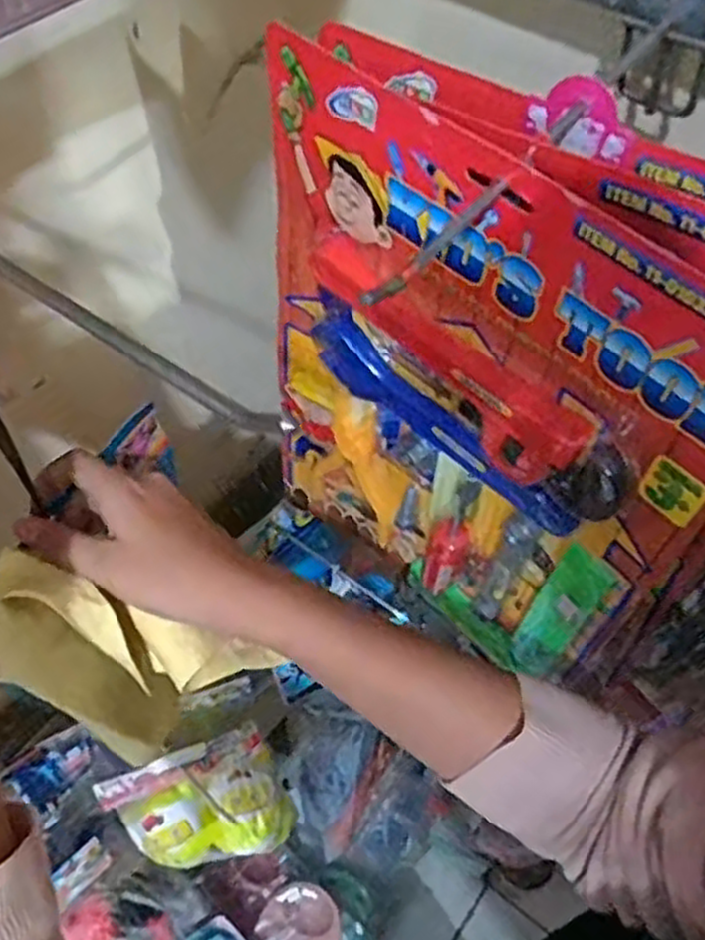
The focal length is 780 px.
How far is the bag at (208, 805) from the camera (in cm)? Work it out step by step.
Endpoints: (102, 808), (267, 741)
Physical size: about 16.0 cm
Apparent size = sqrt((267 - 102)^2 + (808 - 741)^2) = 178 px
Distance from the camera = focal length * physical size / apparent size = 780 * 16.0 / 178 = 70.1 cm
